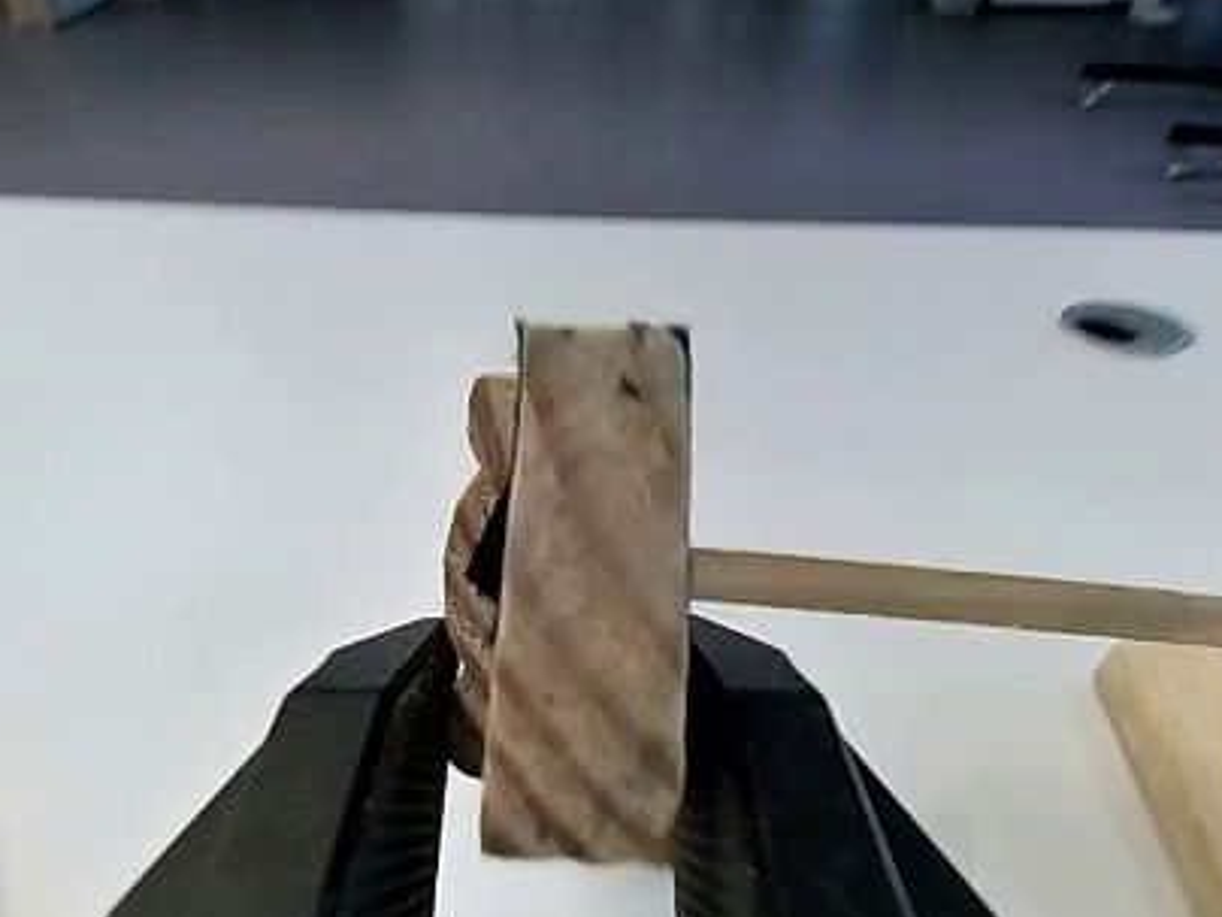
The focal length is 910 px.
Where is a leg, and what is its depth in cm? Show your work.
Position in the image: (585, 516)
Edges: (559, 857), (573, 324)
Size in pixels = sqrt((573 - 559)^2 + (857 - 324)^2) = 533 px
True size: about 4.7 cm
Depth = focal length * true size / size in pixels = 910 * 4.7 / 533 = 8.0 cm
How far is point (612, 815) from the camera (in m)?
0.070
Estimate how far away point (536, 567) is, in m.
0.076
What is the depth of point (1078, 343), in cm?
39.4
